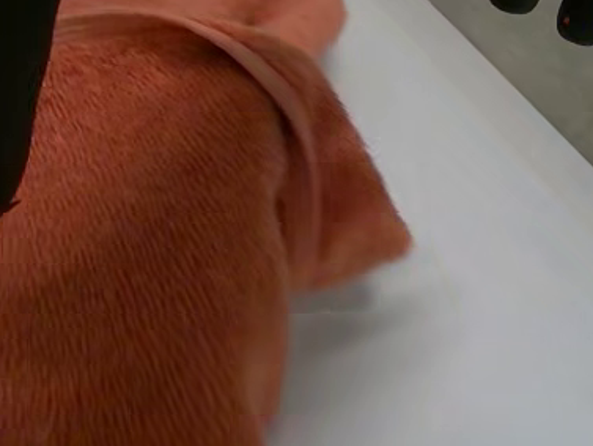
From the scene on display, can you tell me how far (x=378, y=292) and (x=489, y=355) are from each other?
6.2 centimetres

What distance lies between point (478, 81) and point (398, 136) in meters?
0.261

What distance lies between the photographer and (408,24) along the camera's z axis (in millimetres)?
605

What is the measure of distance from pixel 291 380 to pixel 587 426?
0.160 m

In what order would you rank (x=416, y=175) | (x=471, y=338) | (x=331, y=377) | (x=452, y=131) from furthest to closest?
1. (x=452, y=131)
2. (x=416, y=175)
3. (x=471, y=338)
4. (x=331, y=377)

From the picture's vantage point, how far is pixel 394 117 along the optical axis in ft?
1.356

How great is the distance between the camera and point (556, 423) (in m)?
0.276

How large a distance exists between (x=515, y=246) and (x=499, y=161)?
11.3 cm

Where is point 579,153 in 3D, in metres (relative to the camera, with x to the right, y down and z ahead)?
(0.300, -0.073, 0.638)

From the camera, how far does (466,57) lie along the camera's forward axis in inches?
25.54

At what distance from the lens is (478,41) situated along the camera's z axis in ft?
2.329

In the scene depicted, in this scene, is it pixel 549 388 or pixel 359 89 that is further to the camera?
pixel 359 89

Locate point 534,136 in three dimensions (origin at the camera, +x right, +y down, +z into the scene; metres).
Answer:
(0.229, -0.083, 0.583)

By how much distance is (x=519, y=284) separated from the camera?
34.7 cm

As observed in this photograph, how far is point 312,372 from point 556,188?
36.0 cm

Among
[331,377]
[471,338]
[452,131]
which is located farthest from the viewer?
[452,131]

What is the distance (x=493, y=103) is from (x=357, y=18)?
15.8 centimetres

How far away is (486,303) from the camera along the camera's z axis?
0.314 metres

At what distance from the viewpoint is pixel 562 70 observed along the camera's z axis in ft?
2.121

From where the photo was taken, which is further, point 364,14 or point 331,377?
point 364,14

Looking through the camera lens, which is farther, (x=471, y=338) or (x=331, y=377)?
(x=471, y=338)

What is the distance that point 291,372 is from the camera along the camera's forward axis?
217 millimetres

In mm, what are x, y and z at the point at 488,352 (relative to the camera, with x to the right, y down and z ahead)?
(89, 59, 285)
